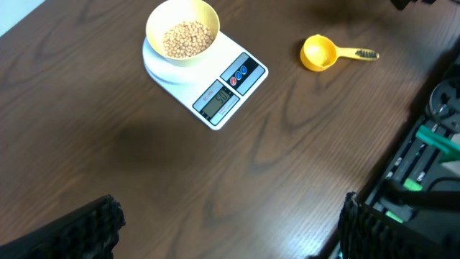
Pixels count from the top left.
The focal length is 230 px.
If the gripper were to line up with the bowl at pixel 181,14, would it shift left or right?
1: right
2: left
2
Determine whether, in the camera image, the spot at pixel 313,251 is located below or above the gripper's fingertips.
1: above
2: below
2
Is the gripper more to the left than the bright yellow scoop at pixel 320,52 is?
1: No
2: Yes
2
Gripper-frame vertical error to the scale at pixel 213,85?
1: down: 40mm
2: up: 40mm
1
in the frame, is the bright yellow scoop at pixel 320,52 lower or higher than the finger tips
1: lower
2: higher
2
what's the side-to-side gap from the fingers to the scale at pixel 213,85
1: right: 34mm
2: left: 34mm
2
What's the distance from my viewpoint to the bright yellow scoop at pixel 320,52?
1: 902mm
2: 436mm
2
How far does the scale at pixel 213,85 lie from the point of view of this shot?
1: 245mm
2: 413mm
2
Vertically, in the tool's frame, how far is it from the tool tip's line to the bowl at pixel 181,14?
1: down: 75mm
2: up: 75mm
2
